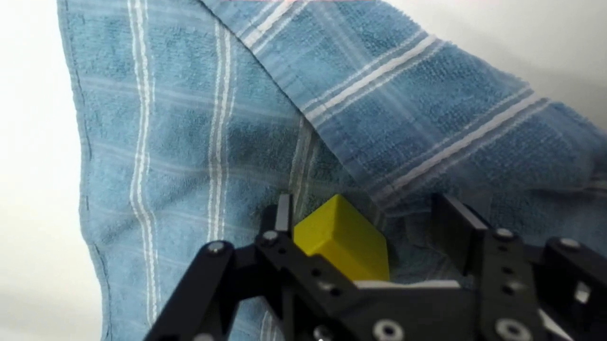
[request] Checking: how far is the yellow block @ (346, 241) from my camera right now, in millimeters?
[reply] 193 mm
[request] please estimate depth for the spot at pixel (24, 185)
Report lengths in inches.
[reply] 11.2 in
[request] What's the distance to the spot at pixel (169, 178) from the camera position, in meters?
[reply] 0.250 m
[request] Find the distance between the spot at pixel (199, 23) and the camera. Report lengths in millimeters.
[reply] 199 mm
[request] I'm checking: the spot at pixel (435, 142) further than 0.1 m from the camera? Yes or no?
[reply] Yes
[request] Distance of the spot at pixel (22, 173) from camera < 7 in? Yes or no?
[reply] No
